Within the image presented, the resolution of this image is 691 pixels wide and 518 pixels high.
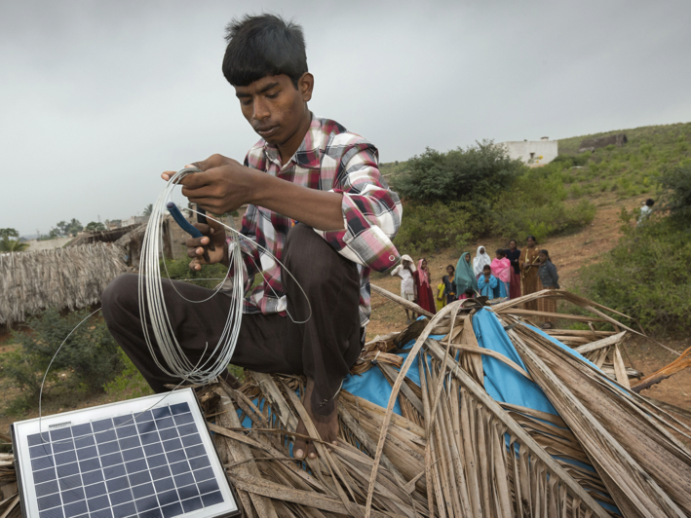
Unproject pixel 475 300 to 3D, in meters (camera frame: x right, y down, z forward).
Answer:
(0.56, 0.18, 2.09)

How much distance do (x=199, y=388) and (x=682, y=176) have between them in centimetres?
983

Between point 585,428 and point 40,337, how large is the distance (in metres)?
8.19

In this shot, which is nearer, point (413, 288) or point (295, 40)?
point (295, 40)

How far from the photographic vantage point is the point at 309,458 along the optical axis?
5.22ft

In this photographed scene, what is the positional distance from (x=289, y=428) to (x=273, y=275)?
24.7 inches

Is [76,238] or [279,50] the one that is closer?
[279,50]

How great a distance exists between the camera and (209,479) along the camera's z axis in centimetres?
139

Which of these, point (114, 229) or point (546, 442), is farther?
point (114, 229)

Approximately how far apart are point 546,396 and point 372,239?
868 millimetres

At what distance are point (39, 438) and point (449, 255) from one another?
15.9 metres

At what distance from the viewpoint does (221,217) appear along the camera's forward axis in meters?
2.07

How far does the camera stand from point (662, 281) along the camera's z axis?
7509 millimetres

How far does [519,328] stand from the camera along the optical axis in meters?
2.05

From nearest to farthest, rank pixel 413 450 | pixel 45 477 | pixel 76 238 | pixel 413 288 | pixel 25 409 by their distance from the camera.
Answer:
pixel 45 477 < pixel 413 450 < pixel 25 409 < pixel 413 288 < pixel 76 238

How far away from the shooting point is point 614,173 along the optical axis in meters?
22.2

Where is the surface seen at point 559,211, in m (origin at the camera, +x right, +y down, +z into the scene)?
(6.97, -1.55, 16.01)

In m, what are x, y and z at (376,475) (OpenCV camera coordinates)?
(0.10, 0.70, 1.52)

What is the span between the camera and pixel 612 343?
7.64 feet

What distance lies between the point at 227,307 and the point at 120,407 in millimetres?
580

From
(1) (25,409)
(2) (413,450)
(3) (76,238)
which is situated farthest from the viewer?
(3) (76,238)

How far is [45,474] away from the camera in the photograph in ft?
4.18

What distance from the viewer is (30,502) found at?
120 cm
